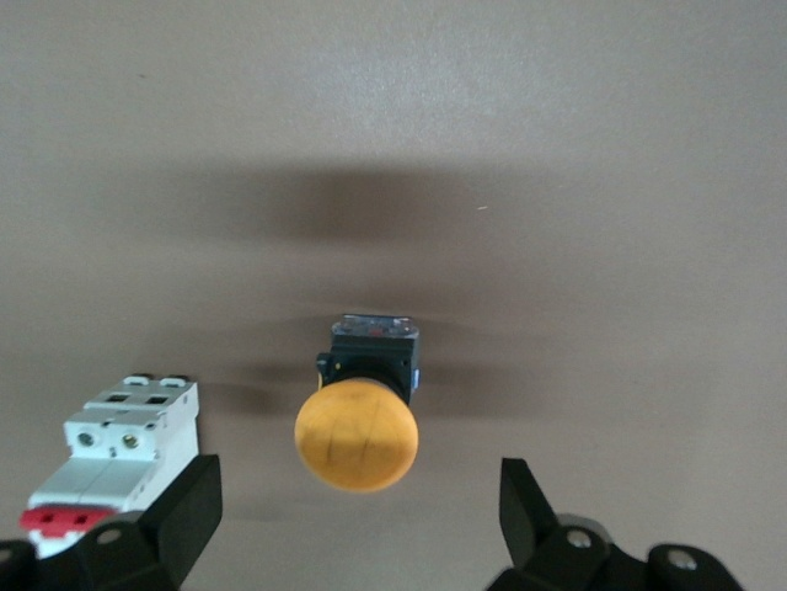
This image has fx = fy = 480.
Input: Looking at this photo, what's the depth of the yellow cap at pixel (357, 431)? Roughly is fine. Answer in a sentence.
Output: The scene depth at the yellow cap at pixel (357, 431) is 14 centimeters.
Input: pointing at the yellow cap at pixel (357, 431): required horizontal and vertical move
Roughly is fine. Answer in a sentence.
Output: Along its own axes, the gripper should go toward the yellow cap at pixel (357, 431) by 0 centimeters left and 2 centimeters up.
